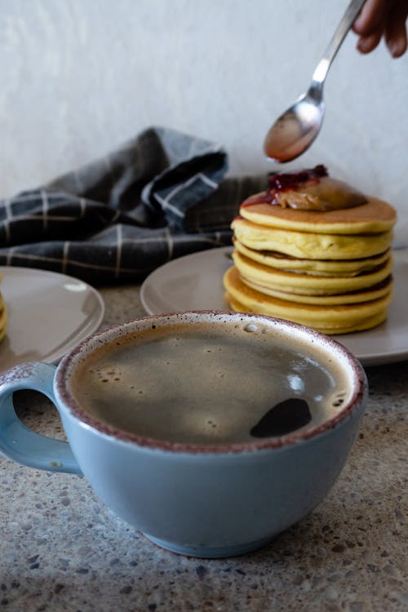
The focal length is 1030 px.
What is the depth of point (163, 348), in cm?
46.4
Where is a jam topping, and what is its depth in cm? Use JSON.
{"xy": [309, 192], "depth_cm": 61.8}
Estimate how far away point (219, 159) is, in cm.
81.3
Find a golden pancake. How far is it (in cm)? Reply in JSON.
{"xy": [303, 310], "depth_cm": 59.8}
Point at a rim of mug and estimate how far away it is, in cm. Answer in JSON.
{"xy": [211, 447], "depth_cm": 39.4}
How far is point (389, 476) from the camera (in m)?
0.49
